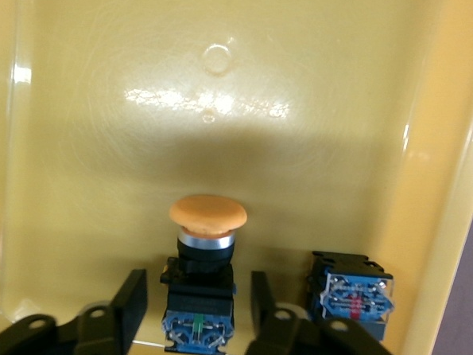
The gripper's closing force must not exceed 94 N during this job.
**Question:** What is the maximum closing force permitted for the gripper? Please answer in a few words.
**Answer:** 94 N at most

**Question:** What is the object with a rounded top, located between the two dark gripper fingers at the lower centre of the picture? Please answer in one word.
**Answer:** Button

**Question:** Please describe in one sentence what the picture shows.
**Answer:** The picture shows a glossy yellow container holding an orange mushroom-shaped push button mounted on a black and blue body and a separate black and blue component to its right, with two black gripper fingers at the lower edge.

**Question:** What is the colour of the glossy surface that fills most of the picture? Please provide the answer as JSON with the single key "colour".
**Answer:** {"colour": "yellow"}

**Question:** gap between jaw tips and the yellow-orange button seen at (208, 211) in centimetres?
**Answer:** 4.3 centimeters.

